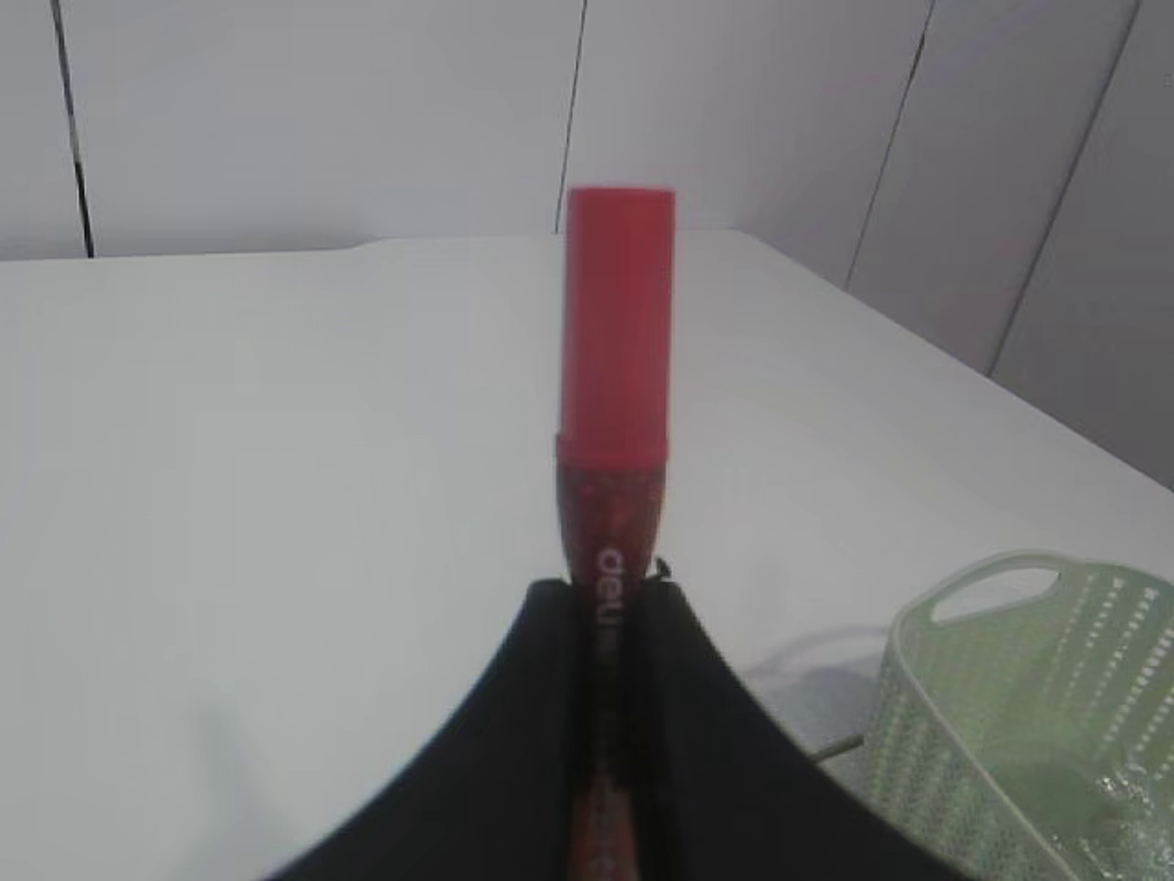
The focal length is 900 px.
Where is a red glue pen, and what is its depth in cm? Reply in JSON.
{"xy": [613, 432], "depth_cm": 10.2}
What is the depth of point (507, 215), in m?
0.843
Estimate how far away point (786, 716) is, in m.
0.387
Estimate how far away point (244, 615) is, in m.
0.392
